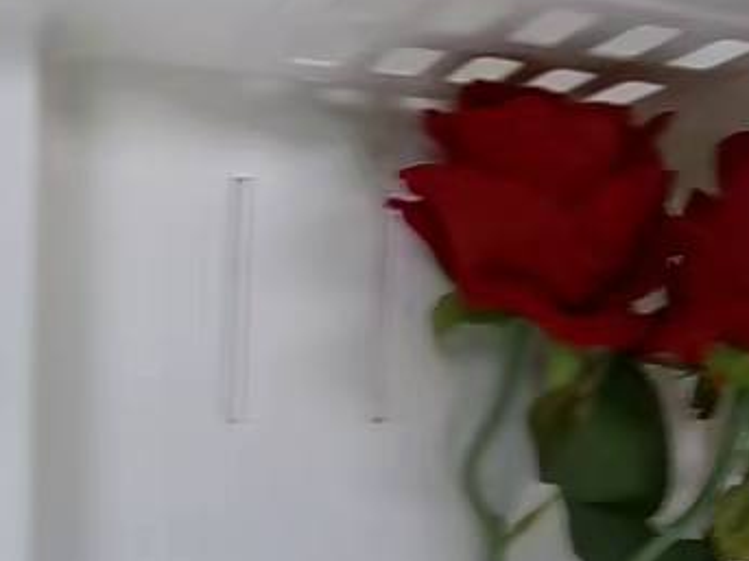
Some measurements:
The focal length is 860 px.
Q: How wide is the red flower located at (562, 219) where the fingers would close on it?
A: about 8 centimeters
